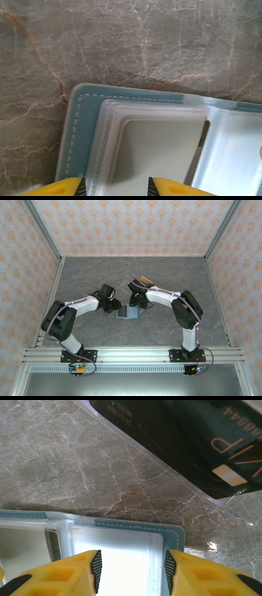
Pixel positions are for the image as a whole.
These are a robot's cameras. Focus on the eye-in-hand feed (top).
L/R offset to the pale card at (162, 148) from the tips? No need to be exact. The lateral move that lines the hand up with the pale card at (162, 148) is 2 cm right.
